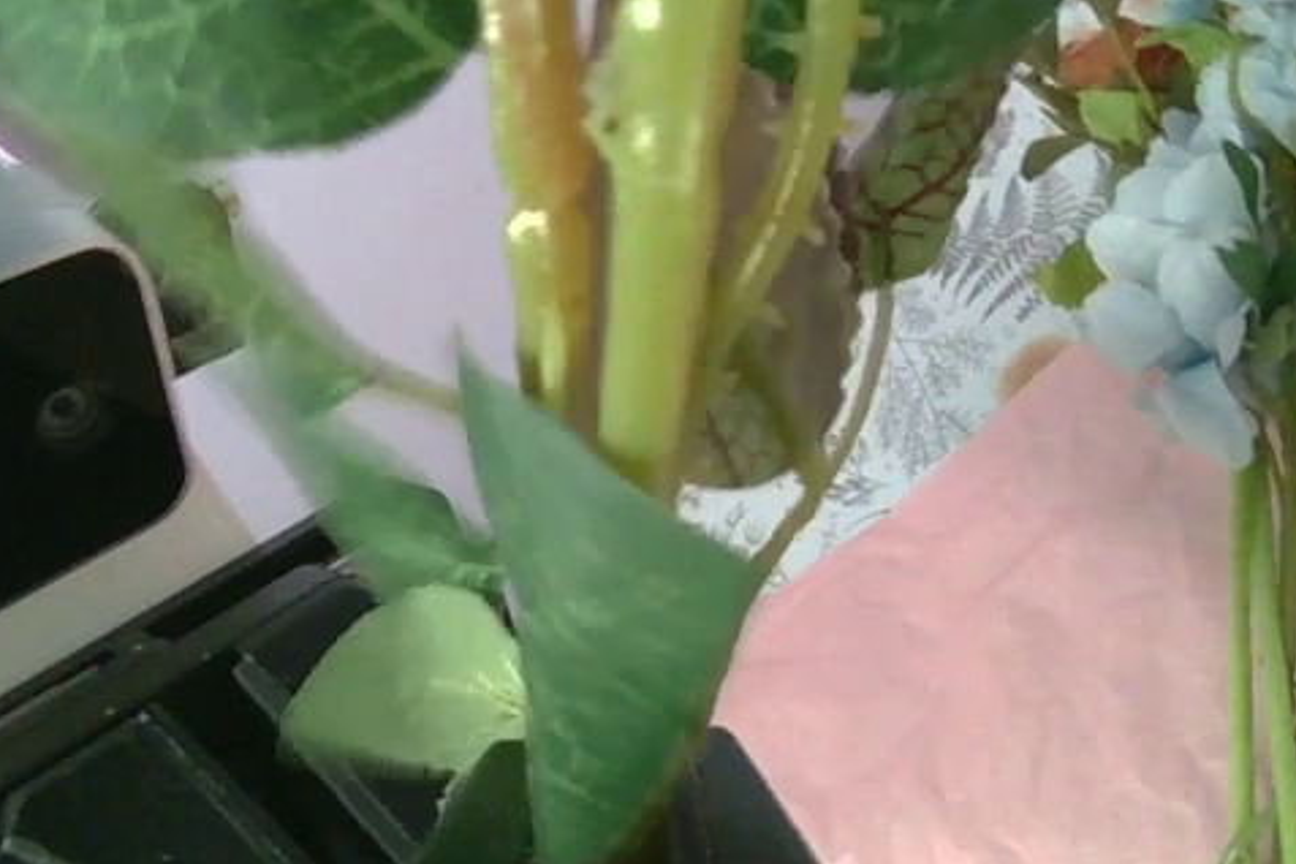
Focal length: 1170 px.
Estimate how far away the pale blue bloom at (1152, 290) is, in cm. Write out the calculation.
Real size ≈ 4.6 cm
Edges: (1096, 290), (1243, 290)
Size in the image = 1243 - 1096 = 147 px
Depth = focal length × real size / size in the image = 1170 × 4.6 / 147 = 36.6 cm
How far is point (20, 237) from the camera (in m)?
0.12
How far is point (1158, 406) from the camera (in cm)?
38.0
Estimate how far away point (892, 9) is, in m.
0.07
